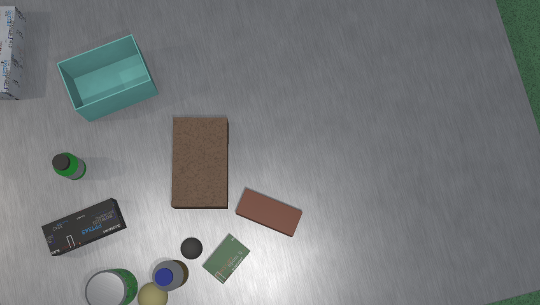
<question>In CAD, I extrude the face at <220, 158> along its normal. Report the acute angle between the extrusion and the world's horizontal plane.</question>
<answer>90 deg</answer>
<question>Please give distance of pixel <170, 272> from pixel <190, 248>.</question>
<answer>12 cm</answer>
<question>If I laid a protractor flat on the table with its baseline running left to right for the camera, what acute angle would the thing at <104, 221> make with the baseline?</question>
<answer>23 deg</answer>
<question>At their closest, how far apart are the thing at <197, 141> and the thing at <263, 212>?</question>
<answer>2 cm</answer>
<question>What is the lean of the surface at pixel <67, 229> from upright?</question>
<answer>90 deg</answer>
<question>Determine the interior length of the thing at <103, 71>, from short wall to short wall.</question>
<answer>15 cm</answer>
